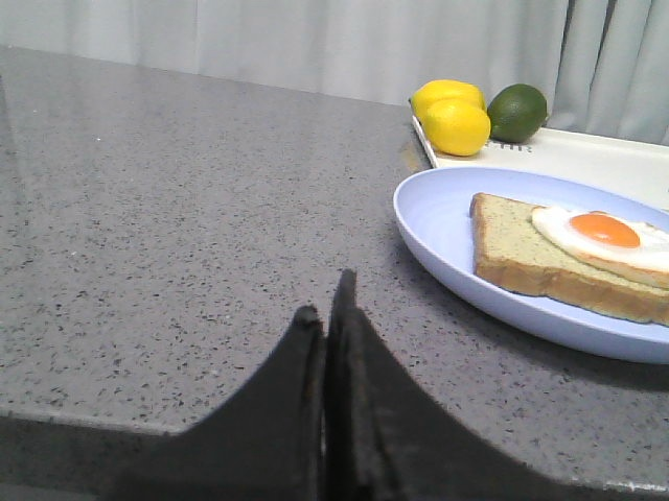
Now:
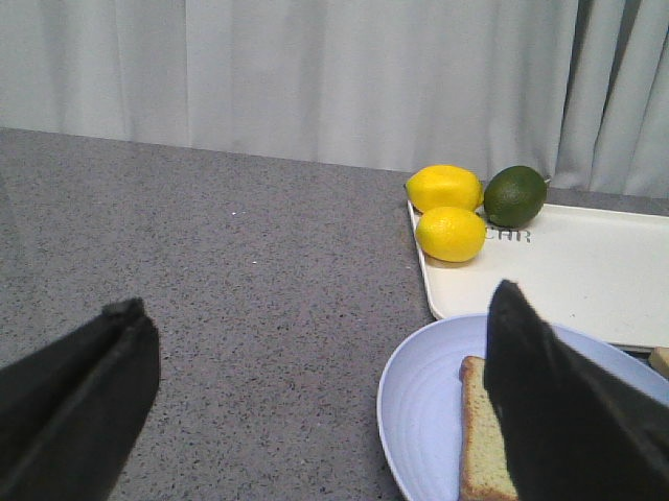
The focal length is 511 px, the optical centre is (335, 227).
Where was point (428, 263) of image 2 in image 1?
[435, 154]
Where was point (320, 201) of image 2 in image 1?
[326, 116]
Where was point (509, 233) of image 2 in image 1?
[511, 146]
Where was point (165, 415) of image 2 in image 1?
[182, 216]
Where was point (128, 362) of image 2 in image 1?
on the gripper
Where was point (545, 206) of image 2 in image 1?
[544, 129]
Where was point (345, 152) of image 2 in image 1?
[349, 87]
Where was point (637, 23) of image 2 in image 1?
out of view
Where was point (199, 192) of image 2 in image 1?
[206, 101]
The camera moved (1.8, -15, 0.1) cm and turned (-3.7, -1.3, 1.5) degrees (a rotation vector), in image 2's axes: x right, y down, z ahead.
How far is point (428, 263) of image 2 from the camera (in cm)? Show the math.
In image 1: (435, 154)
Lens distortion: small
With the camera's turn undone = (435, 154) rotated by (3.7, 1.3, -1.5) degrees = (446, 117)
Parallax in y = 117 - 263 = -146 px
Pixels from centre = 117 - 227 = -110 px
Depth = (focal length * move down - pixels from centre * move ahead) / parallax = (511 * (-15) - (-110) * 0.1) / (-146) = (-7665 - (-11)) / (-146) = -7654 / (-146) = 52.4 cm
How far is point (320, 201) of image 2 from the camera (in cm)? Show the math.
In image 1: (326, 116)
Lens distortion: small
With the camera's turn undone = (326, 116) rotated by (3.7, 1.3, -1.5) degrees = (334, 81)
Parallax in y = 81 - 201 = -120 px
Pixels from centre = 81 - 227 = -146 px
Depth = (focal length * move down - pixels from centre * move ahead) / parallax = (511 * (-15) - (-146) * 0.1) / (-120) = (-7665 - (-14.6)) / (-120) = -7650.4 / (-120) = 63.8 cm
